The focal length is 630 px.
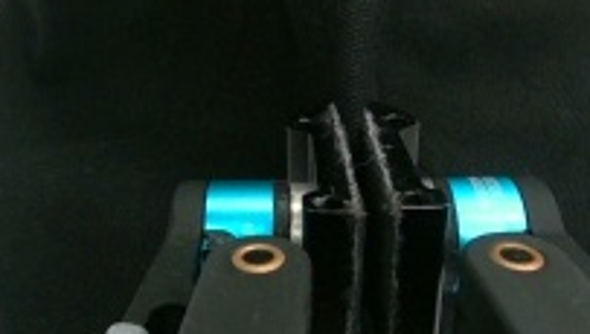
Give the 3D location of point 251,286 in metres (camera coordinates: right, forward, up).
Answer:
(-0.005, 0.068, -0.013)

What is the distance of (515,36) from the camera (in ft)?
0.440

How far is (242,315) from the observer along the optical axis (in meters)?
0.064

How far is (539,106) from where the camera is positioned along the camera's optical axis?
13.5cm

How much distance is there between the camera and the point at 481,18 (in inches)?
5.20

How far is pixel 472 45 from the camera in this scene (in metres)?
0.133

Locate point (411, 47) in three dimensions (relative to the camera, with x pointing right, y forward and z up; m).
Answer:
(0.024, 0.132, 0.025)

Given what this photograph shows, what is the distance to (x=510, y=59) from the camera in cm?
13.5

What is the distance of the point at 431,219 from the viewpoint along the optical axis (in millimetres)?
81

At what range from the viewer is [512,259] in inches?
2.95

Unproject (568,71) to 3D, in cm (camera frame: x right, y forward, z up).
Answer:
(5.8, 13.5, 2.1)

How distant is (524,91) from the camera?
0.135 meters
